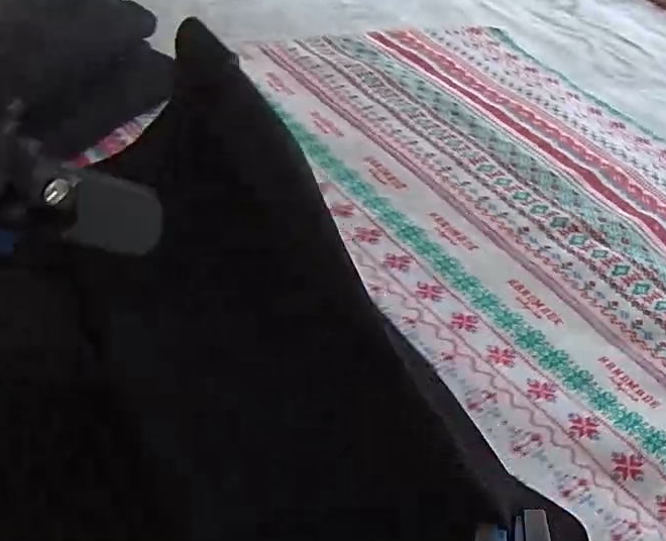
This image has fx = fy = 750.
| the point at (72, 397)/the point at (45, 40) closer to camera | the point at (72, 397) |
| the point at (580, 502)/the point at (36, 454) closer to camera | the point at (36, 454) |
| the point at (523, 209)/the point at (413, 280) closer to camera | the point at (413, 280) |
